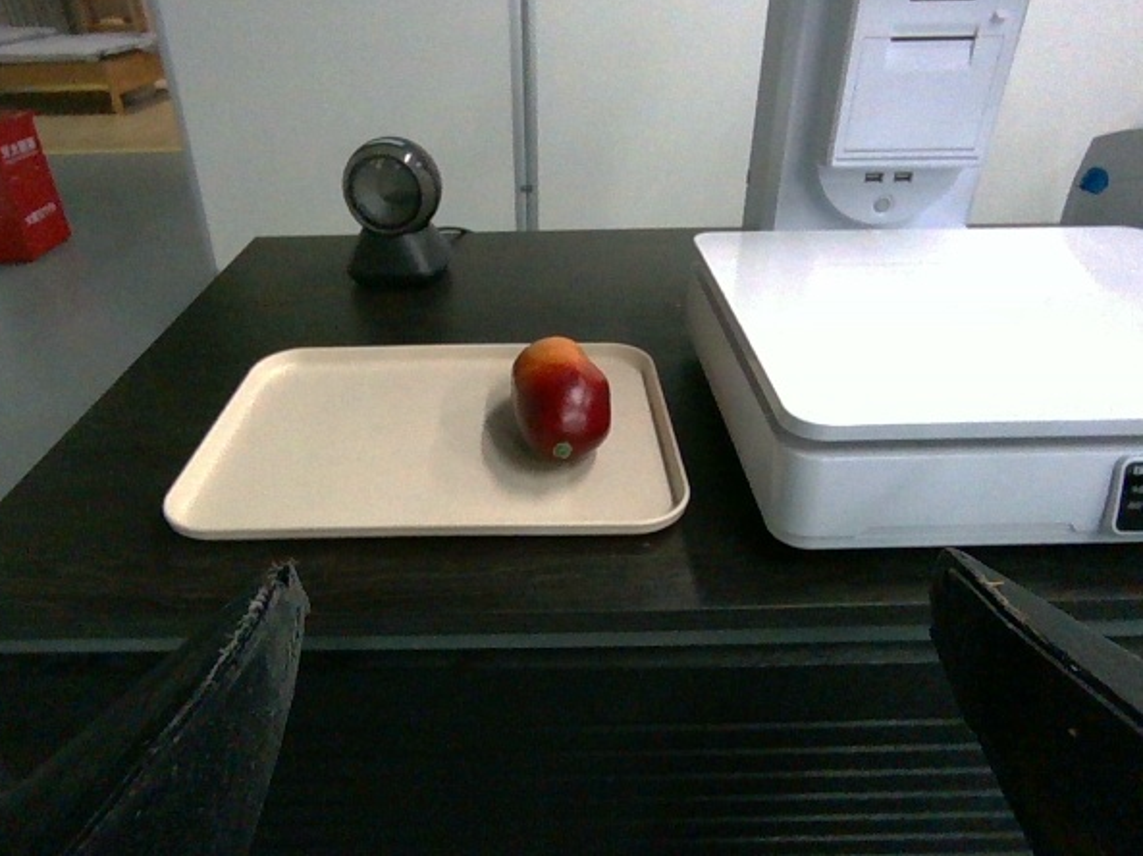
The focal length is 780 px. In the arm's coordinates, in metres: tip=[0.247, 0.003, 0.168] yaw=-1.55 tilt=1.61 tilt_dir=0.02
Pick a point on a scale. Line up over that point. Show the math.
Scale: at (870, 446)
Spot straight below the gripper: below the picture
Gap right in the picture ≈ 0.148 m
Gap up in the picture ≈ 0.241 m
Picture right, in the arm's axes = (cos(yaw), sin(yaw)) = (cos(-1.55), sin(-1.55)) = (0.021, -1.000)
Picture up, in the arm's axes = (-sin(yaw), cos(yaw)) = (1.000, 0.021)
Move = gap right × picture right + gap up × picture up = 0.148 × (0.021, -1.000) + 0.241 × (1.000, 0.021) = (0.244, -0.143) m
Goal = tip + move = (0.247, 0.003) + (0.244, -0.143) = (0.491, -0.140) m
Distance to move = √(0.244² + (-0.143)²) = 0.283 m
Lined up to begin with (within 0.02 m)? 0.283 ≥ 0.02, so no
